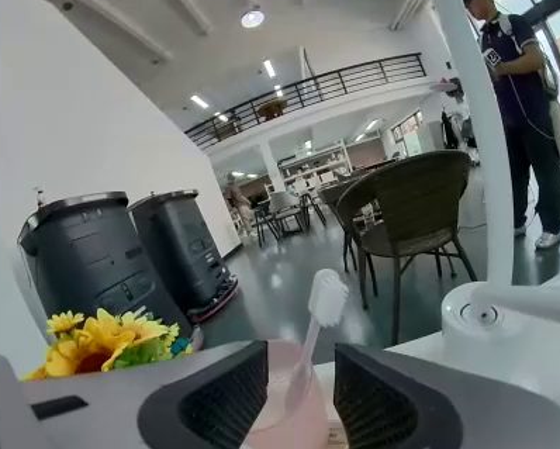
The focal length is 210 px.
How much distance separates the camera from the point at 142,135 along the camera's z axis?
245.1 centimetres

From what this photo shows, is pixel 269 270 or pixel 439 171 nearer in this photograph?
pixel 439 171

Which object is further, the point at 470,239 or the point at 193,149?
the point at 193,149

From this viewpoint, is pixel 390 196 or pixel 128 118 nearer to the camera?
pixel 390 196

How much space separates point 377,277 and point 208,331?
1230 millimetres

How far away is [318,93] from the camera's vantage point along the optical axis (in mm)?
5277

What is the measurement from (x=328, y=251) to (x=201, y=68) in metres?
6.71

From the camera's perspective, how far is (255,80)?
6467 millimetres

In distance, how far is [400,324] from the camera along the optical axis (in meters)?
0.80

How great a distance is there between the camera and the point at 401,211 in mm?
596

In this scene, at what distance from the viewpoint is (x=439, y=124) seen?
4.34 metres

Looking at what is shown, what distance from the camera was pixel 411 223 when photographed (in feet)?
1.99

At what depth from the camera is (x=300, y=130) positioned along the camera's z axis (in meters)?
5.80

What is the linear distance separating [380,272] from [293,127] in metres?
5.11

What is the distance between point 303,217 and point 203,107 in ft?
19.45

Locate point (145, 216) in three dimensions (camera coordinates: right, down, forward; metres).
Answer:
(-1.018, -0.074, 1.476)

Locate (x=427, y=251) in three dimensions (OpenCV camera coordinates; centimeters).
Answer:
(50.2, 8.7, 62.1)
